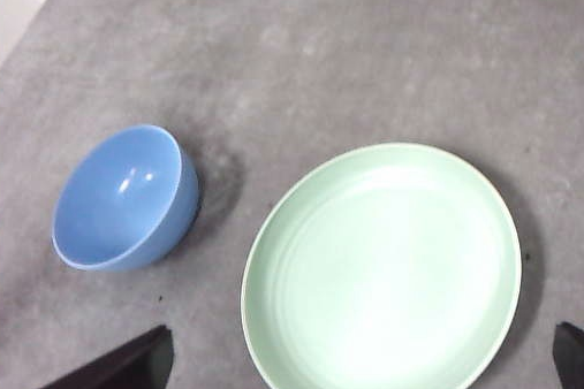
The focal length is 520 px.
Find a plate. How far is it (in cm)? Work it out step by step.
Position in the image: (381, 283)
Edges: (242, 286), (520, 286)
Apparent span = 520 - 242 = 278 px
Actual span ≈ 19.1 cm
Distance from the camera = focal length × actual span / apparent span = 520 × 19.1 / 278 = 35.7 cm
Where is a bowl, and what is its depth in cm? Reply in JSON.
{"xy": [123, 198], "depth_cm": 49.4}
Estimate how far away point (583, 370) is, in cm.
10.6
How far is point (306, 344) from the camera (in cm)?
36.3
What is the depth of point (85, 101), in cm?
61.3
